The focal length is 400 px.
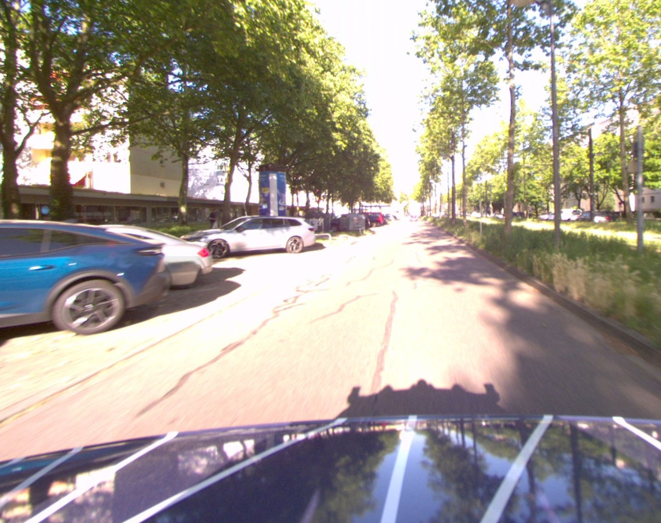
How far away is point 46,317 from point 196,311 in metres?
2.32

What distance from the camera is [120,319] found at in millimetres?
6241

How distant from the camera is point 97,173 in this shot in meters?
48.2

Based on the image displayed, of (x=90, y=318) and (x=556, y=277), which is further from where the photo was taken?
(x=556, y=277)

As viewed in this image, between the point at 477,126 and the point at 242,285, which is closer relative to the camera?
the point at 242,285

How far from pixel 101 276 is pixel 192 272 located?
3237mm

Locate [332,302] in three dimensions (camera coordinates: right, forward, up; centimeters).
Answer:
(13, 802, -76)

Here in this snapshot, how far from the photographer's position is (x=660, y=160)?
102 ft

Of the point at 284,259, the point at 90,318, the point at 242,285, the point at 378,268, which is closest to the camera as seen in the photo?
the point at 90,318

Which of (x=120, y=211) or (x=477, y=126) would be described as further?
(x=120, y=211)

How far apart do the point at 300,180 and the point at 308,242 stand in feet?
182

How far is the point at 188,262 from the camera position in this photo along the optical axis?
360 inches

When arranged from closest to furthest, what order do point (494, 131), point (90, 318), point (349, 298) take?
point (90, 318)
point (349, 298)
point (494, 131)

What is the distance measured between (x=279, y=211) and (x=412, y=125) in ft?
36.5

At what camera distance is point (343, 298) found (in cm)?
825

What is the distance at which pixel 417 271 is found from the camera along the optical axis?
11.0 metres

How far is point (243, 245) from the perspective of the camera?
596 inches

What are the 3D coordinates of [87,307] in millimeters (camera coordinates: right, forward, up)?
(-3026, 6083, -542)

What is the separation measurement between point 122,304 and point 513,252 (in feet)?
29.1

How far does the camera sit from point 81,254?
6.02 m

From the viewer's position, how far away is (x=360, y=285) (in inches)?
377

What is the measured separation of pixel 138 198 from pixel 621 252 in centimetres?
4233

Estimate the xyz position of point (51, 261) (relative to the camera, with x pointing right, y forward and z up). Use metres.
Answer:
(-3.40, 5.96, 0.05)
